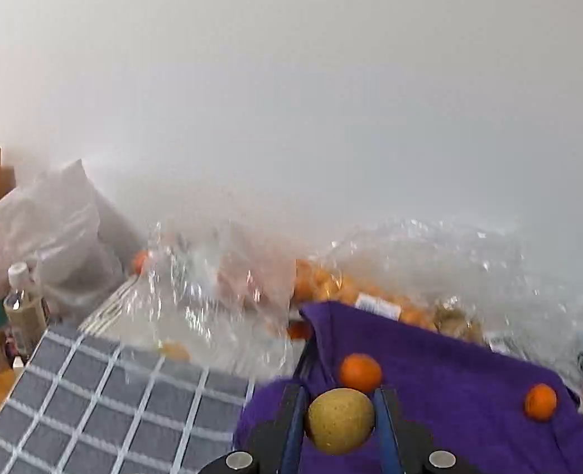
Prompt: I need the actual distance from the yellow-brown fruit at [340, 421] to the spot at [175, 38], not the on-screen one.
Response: 56.1 centimeters.

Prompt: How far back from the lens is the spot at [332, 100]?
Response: 45.5 centimeters.

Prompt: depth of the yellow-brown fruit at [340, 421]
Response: 9.4 centimeters.

